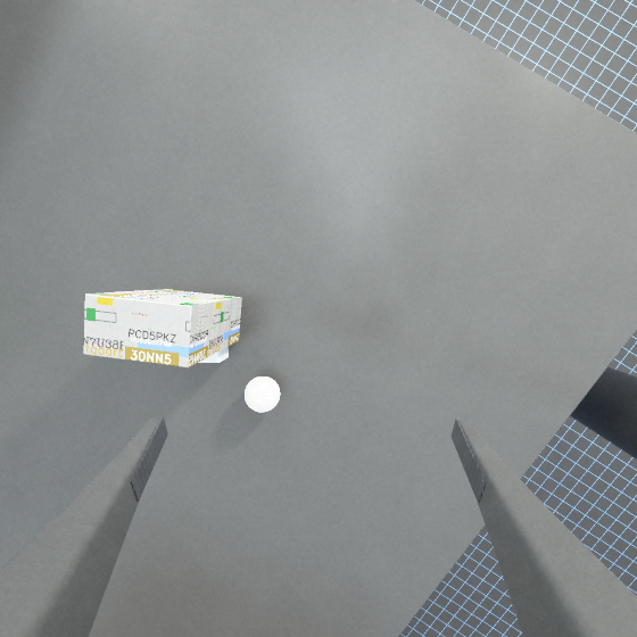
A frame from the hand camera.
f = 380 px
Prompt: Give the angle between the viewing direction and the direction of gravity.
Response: 8°.

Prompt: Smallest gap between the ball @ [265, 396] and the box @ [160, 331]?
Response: 4.5 centimetres.

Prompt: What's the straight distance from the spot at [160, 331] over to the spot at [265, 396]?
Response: 14.3 centimetres.

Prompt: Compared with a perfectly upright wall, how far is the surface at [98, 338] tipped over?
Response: 90°.

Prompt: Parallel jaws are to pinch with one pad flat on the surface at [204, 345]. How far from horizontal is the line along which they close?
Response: 0°.

